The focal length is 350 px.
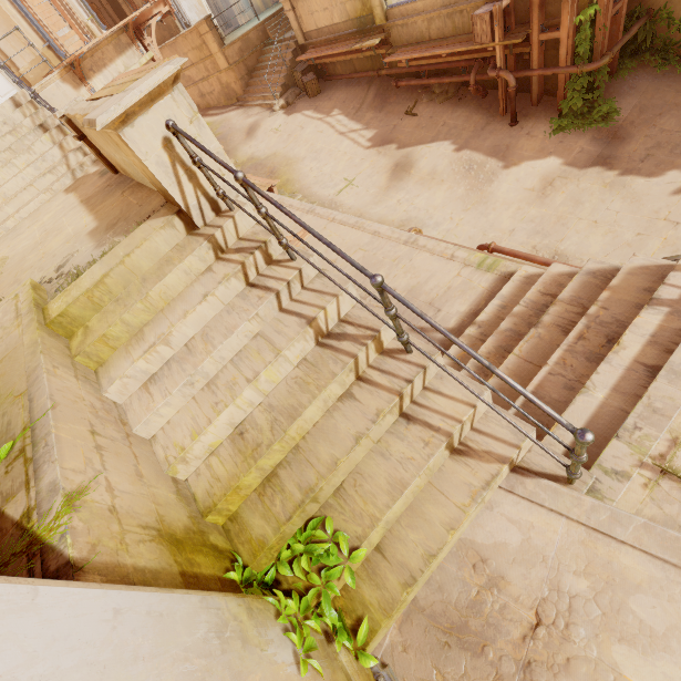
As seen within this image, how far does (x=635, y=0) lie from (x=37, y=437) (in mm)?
14445

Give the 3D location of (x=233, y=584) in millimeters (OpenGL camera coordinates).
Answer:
(-758, -1723, -2470)

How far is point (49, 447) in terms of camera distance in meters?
2.21

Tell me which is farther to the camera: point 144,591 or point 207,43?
point 207,43

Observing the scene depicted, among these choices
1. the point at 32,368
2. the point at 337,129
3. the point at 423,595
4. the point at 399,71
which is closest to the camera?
the point at 423,595

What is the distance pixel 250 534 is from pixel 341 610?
0.91 m

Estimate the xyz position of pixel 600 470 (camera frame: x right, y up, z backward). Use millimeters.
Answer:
(2124, -1061, -2894)

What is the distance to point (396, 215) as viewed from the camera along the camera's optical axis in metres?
10.5

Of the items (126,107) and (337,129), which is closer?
(126,107)

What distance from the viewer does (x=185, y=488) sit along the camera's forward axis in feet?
10.1

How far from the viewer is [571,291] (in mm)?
4694

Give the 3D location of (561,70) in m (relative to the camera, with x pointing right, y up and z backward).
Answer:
(5.51, 6.71, -8.96)

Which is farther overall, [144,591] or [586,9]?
[586,9]

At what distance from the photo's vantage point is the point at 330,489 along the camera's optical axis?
2992mm

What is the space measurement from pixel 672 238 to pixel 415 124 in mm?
8189

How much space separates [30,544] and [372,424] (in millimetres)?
2253

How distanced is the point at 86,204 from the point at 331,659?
7652 millimetres

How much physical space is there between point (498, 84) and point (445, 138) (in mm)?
1843

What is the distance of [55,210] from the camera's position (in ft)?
23.6

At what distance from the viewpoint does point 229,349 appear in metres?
3.46

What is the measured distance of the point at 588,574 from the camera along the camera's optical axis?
2446 mm

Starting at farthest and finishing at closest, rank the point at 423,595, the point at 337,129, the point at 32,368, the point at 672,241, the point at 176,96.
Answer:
the point at 337,129 → the point at 672,241 → the point at 176,96 → the point at 32,368 → the point at 423,595

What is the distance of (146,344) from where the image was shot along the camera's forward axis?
3518 mm
